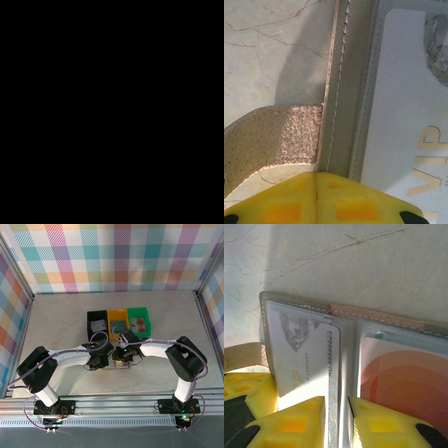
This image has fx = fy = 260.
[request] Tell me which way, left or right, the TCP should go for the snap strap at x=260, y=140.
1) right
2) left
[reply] 2
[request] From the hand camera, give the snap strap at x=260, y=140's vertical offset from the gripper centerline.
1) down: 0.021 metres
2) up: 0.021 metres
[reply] 2
